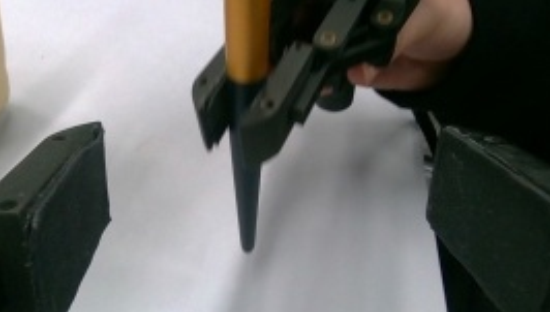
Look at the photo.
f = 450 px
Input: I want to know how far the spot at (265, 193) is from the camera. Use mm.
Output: 293
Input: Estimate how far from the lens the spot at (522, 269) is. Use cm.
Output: 8.0
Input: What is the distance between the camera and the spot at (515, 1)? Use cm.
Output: 25.6
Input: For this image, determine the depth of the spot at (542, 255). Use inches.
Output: 3.0
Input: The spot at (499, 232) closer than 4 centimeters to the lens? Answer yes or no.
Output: no
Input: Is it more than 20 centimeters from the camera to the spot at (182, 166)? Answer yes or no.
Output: yes
